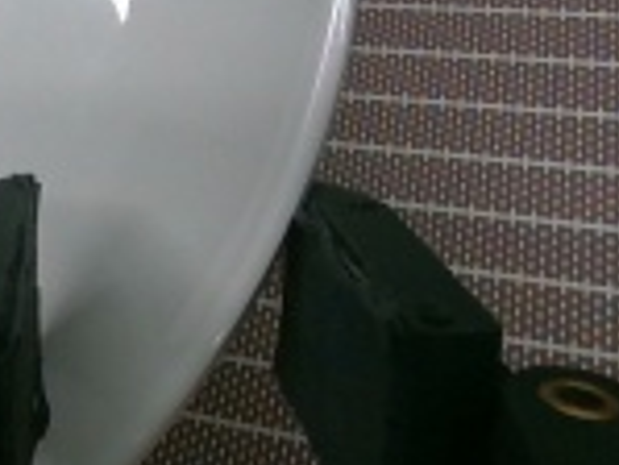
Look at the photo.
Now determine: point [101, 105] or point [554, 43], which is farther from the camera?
point [554, 43]
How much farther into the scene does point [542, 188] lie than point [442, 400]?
approx. 118 mm
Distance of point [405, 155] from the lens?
approx. 199 mm
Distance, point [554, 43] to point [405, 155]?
approx. 41 mm
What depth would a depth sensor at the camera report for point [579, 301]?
approx. 184 mm
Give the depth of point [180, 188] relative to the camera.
approx. 95 mm
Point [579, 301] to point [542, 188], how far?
approx. 24 mm
